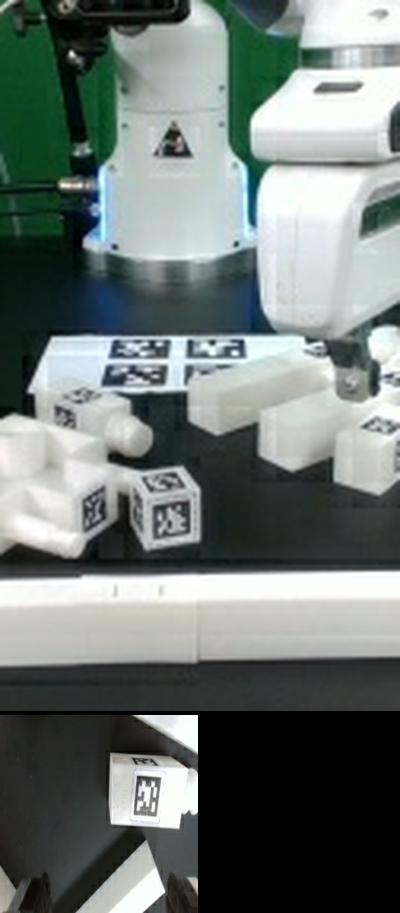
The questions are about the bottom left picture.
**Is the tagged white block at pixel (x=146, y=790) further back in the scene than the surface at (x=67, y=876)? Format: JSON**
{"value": false}

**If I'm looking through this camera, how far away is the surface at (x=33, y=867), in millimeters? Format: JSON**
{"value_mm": 168}

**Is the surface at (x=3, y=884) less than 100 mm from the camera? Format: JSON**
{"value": false}

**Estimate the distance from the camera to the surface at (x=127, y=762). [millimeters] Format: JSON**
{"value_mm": 118}

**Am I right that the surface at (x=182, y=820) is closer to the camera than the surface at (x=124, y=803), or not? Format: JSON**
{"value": false}

